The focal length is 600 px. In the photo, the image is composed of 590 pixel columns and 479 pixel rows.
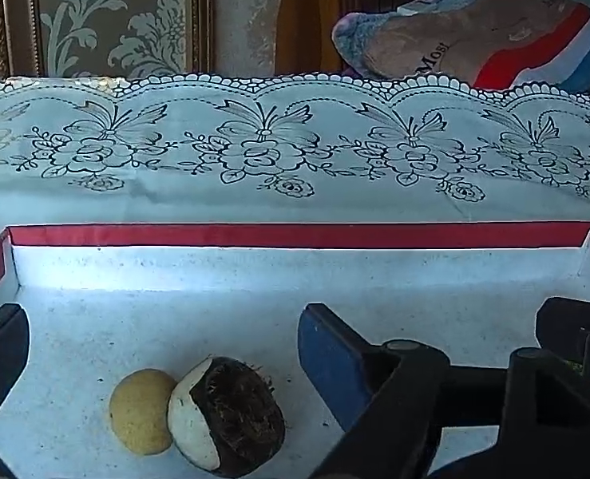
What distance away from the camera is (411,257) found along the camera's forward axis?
29.8 cm

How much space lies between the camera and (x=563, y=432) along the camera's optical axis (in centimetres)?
7.5

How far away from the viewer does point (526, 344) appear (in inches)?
10.74

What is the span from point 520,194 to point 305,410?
25.2 cm

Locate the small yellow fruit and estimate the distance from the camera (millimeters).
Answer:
[141, 411], 199 millimeters

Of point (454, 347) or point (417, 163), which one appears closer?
point (454, 347)

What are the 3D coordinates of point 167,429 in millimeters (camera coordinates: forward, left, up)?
(199, 42, -67)

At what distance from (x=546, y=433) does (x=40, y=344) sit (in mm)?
224

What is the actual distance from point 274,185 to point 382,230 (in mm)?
114

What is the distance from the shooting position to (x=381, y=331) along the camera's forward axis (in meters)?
0.274

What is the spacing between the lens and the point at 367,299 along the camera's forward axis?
11.48 inches

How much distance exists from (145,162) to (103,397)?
0.214m

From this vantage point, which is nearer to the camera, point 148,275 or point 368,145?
point 148,275

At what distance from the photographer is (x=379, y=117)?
0.505 meters

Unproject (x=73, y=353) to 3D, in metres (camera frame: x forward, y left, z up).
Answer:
(0.243, 0.094, -0.051)

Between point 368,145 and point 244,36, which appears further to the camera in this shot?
point 244,36

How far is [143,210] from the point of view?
345 mm

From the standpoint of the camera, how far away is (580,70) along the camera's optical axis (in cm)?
136.8
